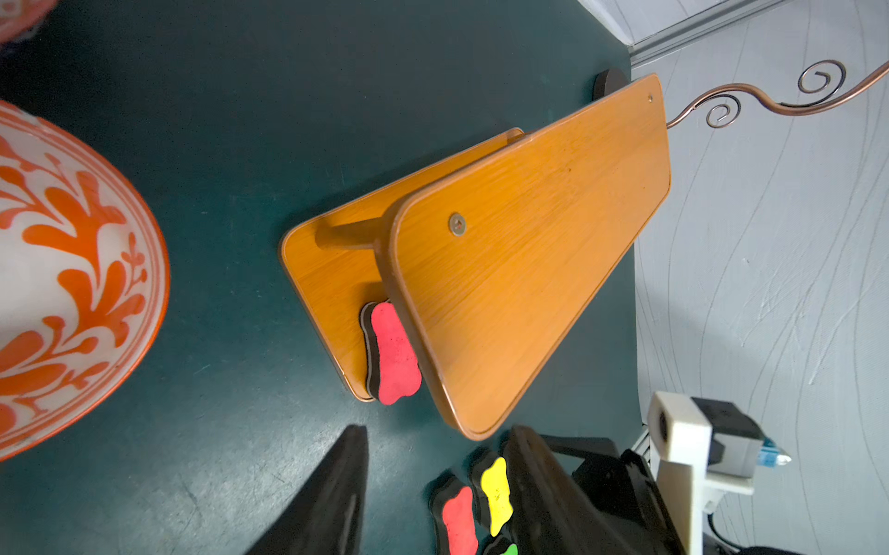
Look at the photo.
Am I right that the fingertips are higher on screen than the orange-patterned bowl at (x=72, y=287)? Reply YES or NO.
NO.
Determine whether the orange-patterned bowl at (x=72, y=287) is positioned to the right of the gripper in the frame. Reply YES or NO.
NO.
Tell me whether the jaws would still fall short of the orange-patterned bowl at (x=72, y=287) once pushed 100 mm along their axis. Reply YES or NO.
NO.
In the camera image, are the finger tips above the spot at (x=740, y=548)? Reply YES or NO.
YES.
